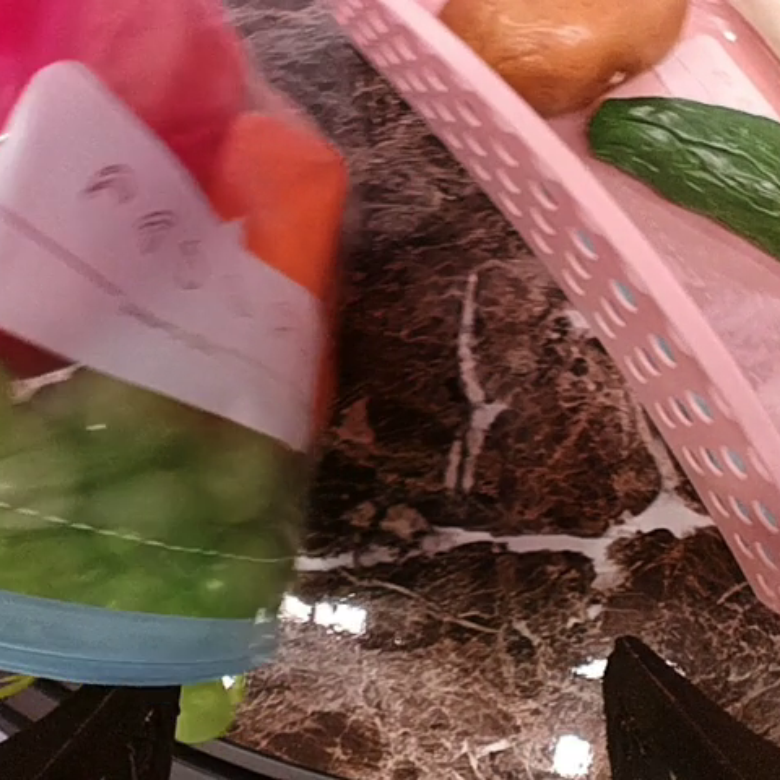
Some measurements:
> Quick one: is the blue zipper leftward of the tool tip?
yep
